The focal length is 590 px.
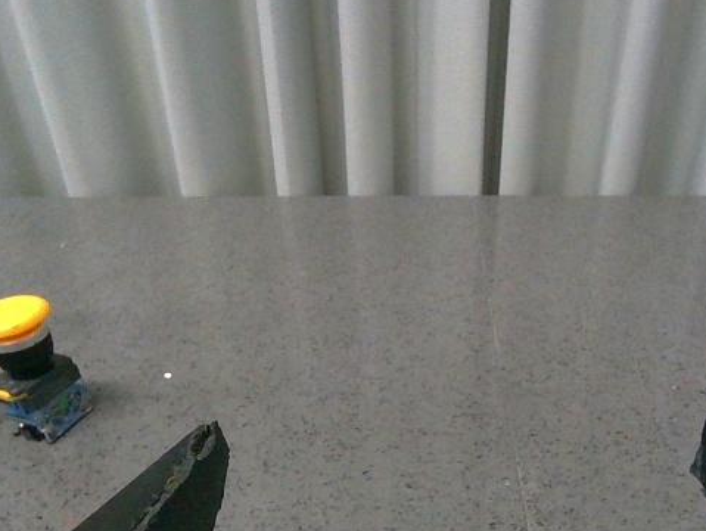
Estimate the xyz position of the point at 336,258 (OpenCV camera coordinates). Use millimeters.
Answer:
(-14, -5, 538)

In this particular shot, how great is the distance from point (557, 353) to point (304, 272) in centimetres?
23.0

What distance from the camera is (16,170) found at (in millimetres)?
772

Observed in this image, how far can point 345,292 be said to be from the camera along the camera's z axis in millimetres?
481

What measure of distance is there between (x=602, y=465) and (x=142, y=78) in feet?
2.10

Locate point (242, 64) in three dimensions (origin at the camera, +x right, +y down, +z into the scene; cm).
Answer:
(-12.5, -22.9, 69.6)

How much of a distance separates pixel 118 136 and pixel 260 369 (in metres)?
0.46

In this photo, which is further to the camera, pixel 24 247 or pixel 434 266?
pixel 24 247

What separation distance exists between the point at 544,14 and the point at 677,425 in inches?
17.35

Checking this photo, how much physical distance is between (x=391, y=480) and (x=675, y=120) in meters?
0.56

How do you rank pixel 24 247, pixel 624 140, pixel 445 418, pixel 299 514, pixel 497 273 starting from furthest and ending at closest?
pixel 624 140, pixel 24 247, pixel 497 273, pixel 445 418, pixel 299 514

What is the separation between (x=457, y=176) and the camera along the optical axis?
0.69m

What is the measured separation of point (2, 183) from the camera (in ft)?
2.51

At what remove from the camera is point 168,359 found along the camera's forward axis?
40.5cm

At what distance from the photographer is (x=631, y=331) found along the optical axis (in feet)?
1.34

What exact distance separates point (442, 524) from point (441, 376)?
0.12 m

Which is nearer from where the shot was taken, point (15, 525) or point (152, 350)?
point (15, 525)

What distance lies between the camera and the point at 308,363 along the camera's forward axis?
393mm

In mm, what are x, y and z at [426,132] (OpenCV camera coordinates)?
(85, -153, 682)

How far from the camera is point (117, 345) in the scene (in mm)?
424

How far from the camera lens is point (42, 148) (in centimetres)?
76.1

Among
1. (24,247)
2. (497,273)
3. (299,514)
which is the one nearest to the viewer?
(299,514)

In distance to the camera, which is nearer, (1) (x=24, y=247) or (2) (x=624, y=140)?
(1) (x=24, y=247)
